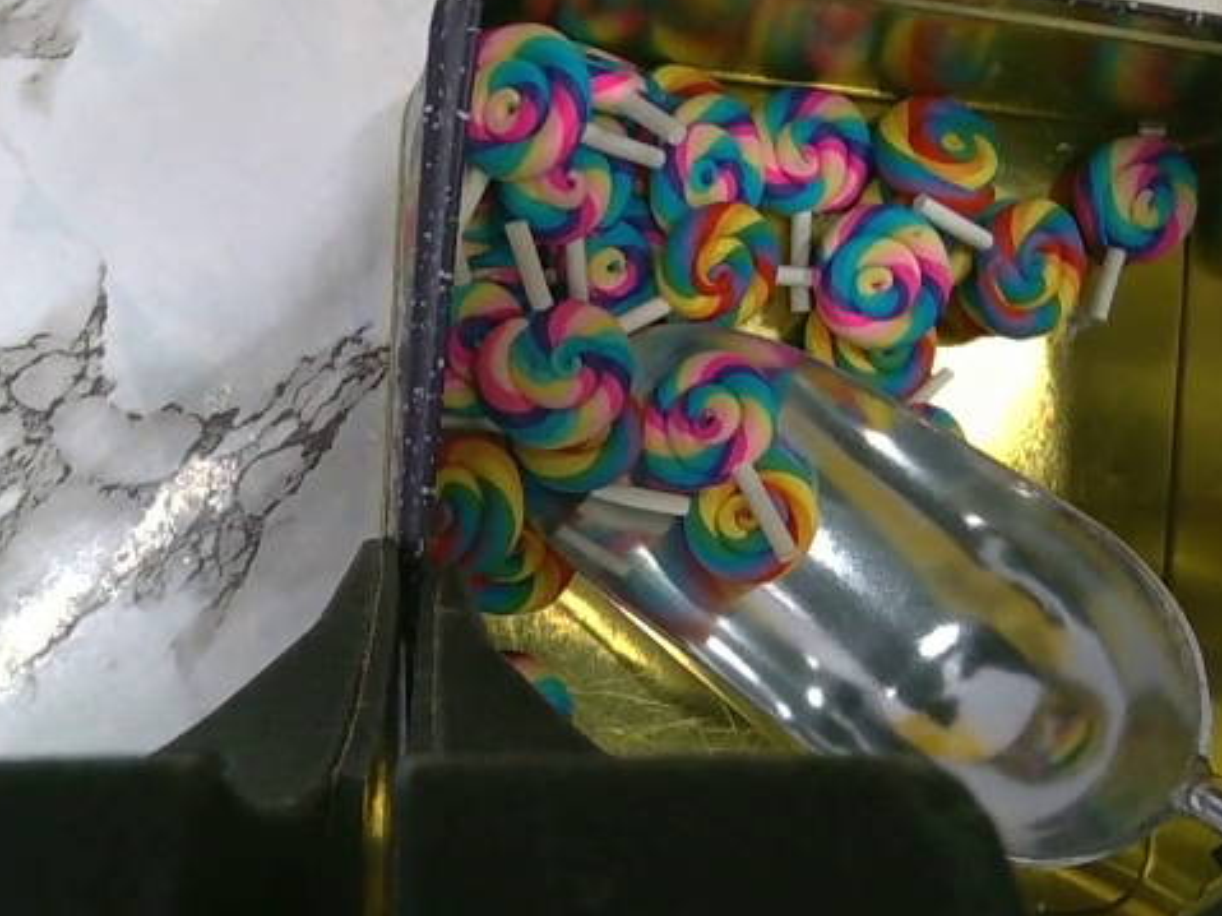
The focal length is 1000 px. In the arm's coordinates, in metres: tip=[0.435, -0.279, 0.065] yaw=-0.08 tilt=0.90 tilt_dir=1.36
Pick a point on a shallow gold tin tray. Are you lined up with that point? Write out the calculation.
Shallow gold tin tray: pixel (1146, 417)
Spot straight below the gripper: (400, 562)
Error right in the picture ≈ 0.157 m
Error up in the picture ≈ 0.029 m
Picture right, in the arm's axes = (cos(yaw), sin(yaw)) = (cos(-0.08), sin(-0.08)) = (0.997, -0.080)
Picture up, in the arm's axes = (-sin(yaw), cos(yaw)) = (0.080, 0.997)
Move = error right · picture right + error up · picture up = 0.157 · (0.997, -0.080) + 0.029 · (0.080, 0.997) = (0.159, 0.016) m
Target = tip + move = (0.435, -0.279) + (0.159, 0.016) = (0.594, -0.263) m
Length of the move = √(0.159² + 0.016²) = 0.160 m
Lined up (within 0.02 m)? 0.160 ≥ 0.02, so no
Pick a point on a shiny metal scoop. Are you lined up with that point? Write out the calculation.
Shiny metal scoop: pixel (965, 626)
Spot straight below the gripper: (400, 562)
Error right in the picture ≈ 0.087 m
Error up in the picture ≈ -0.008 m
Picture right, in the arm's axes = (cos(yaw), sin(yaw)) = (cos(-0.08), sin(-0.08)) = (0.997, -0.080)
Picture up, in the arm's axes = (-sin(yaw), cos(yaw)) = (0.080, 0.997)
Move = error right · picture right + error up · picture up = 0.087 · (0.997, -0.080) + (-0.008) · (0.080, 0.997) = (0.086, -0.015) m
Target = tip + move = (0.435, -0.279) + (0.086, -0.015) = (0.521, -0.294) m
Length of the move = √(0.086² + (-0.015)²) = 0.087 m
Lined up (within 0.02 m)? 0.087 ≥ 0.02, so no
